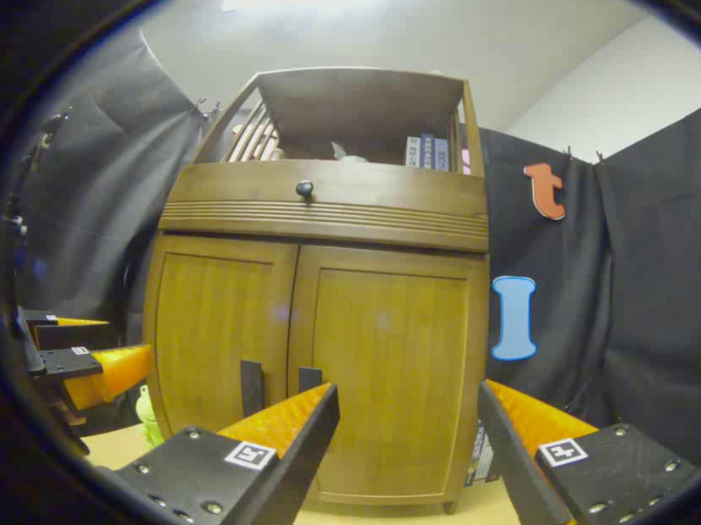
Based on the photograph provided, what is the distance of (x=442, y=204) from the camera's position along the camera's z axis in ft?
1.25

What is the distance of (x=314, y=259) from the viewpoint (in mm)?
376

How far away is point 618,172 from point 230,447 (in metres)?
1.45

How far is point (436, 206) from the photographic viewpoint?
381 millimetres

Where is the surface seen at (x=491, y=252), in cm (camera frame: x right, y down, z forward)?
(44.0, -3.8, 77.4)

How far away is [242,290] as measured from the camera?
0.37m

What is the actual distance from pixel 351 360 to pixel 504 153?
1.02 meters

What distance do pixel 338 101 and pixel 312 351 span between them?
0.75 meters

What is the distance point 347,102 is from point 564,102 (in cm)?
173.4

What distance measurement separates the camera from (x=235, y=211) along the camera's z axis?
395 millimetres

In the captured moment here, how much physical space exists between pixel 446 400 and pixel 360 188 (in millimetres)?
371

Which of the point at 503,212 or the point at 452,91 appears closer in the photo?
the point at 452,91

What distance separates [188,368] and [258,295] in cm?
19.4

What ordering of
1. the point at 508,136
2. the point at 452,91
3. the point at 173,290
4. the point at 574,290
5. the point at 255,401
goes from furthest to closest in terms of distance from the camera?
the point at 508,136 → the point at 574,290 → the point at 452,91 → the point at 173,290 → the point at 255,401

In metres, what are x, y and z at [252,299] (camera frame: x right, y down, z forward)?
(-0.142, 0.057, 0.367)

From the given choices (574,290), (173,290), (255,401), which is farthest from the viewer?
(574,290)

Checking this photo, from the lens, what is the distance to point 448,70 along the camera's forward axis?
1541 millimetres

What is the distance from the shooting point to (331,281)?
36.8 cm

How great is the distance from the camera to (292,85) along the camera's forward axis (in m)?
0.61

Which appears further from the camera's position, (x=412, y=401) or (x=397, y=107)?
(x=397, y=107)

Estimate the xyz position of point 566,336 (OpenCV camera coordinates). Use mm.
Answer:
(702, 281, 659)

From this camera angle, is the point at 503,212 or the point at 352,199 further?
the point at 503,212

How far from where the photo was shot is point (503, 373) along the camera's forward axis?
0.68 m
